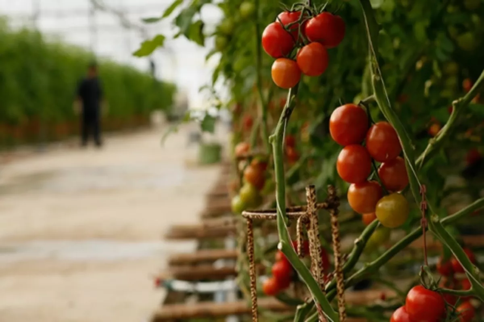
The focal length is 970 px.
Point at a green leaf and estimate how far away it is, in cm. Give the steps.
Pixel: (149, 46)
Edge pixels: (135, 55), (164, 36)
Apparent size = sqrt((164 - 135)**2 + (55 - 36)**2) = 35 px
Actual size ~ 6.2 cm
Depth = focal length * actual size / apparent size = 970 * 6.2 / 35 = 171.8 cm
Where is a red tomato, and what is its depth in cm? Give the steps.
Pixel: (326, 29)
Edge pixels: (305, 27), (344, 31)
Apparent size = sqrt((344 - 305)**2 + (31 - 27)**2) = 39 px
Actual size ~ 5.2 cm
Depth = focal length * actual size / apparent size = 970 * 5.2 / 39 = 129.3 cm
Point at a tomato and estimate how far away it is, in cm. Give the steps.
Pixel: (348, 125)
Edge pixels: (342, 145), (355, 104)
Apparent size = sqrt((355 - 342)**2 + (145 - 104)**2) = 43 px
Actual size ~ 5.5 cm
Depth = focal length * actual size / apparent size = 970 * 5.5 / 43 = 124.1 cm
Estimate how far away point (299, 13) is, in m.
1.30
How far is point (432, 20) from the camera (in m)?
1.72
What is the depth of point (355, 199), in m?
1.27
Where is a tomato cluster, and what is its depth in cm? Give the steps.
Pixel: (361, 165)
Edge pixels: (346, 104), (395, 227)
Apparent size = sqrt((395 - 346)**2 + (227 - 104)**2) = 132 px
Actual size ~ 17.1 cm
Depth = focal length * actual size / apparent size = 970 * 17.1 / 132 = 125.7 cm
